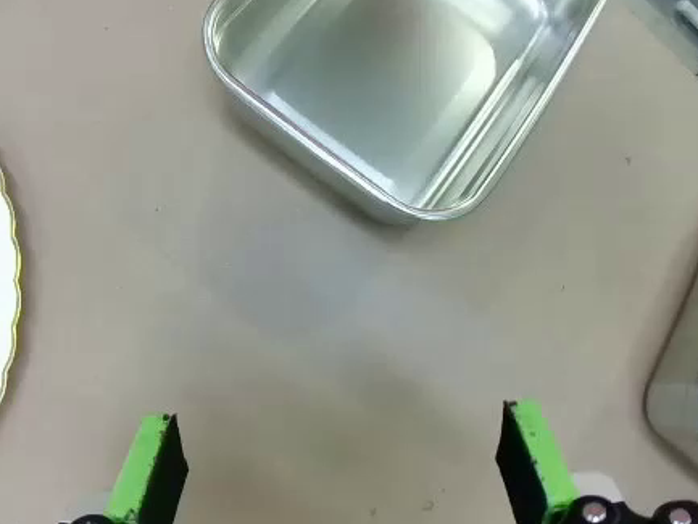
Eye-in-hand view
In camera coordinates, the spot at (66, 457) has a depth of 22.4 centimetres.
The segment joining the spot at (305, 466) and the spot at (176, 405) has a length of 6.2 centimetres.
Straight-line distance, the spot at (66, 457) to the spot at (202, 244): 11.3 centimetres.
